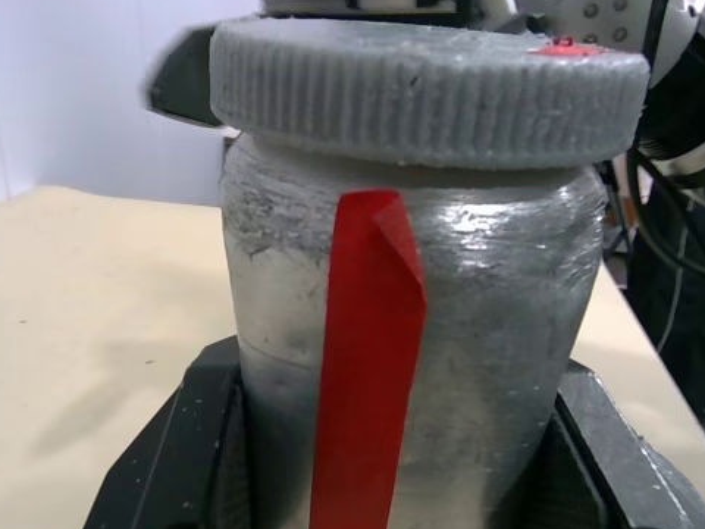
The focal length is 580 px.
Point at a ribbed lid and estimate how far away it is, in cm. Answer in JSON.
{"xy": [429, 84], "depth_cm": 5.4}
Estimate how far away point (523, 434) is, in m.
0.067
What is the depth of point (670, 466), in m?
0.064
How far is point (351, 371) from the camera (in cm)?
6.1
